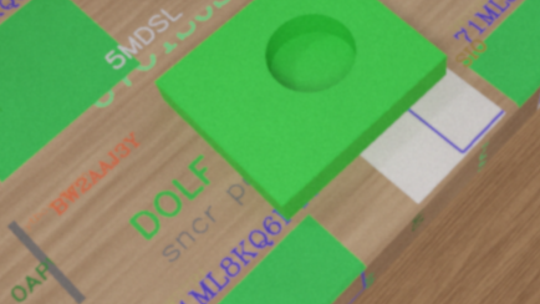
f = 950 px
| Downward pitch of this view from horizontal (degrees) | 64 |
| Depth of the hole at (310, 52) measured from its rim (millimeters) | 15 |
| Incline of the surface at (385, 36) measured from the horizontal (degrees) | 0 |
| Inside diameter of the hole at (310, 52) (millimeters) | 39 |
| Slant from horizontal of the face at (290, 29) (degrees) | 90 |
